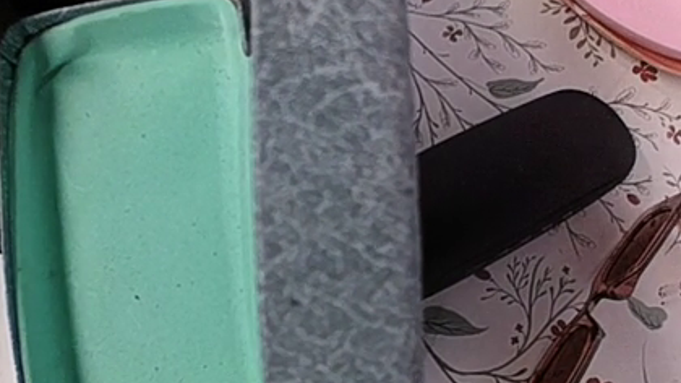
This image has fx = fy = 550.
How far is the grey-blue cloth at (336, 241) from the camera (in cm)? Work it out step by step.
Actual size ≈ 1.5 cm
Opposite edges: (259, 245), (417, 238)
Size in the image = √((417 − 259)² + (245 − 238)²) = 158 px
Depth = focal length × actual size / size in the image = 550 × 1.5 / 158 = 5.2 cm
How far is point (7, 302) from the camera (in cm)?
11.6
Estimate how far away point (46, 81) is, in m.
0.12
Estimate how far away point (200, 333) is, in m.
0.13
